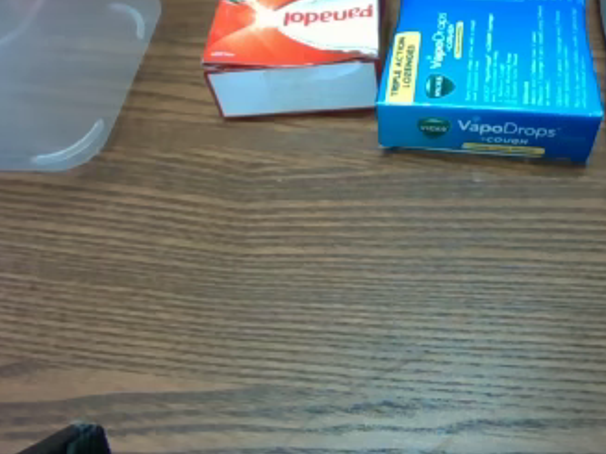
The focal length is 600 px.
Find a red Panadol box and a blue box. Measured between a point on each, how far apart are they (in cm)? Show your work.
Red Panadol box: at (291, 49), depth ≈ 23.7 cm
Blue box: at (490, 86), depth ≈ 22.0 cm
Difference in the image plane ≈ 7.8 cm
Depth difference = 23.7 − 22.0 = 1.7 cm
Total distance = √(difference in the image plane² + depth difference²) = √(7.8² + 1.7²) = 8.0 cm
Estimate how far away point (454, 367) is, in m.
0.196
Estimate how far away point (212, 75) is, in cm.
23.7
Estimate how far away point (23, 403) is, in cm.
19.8
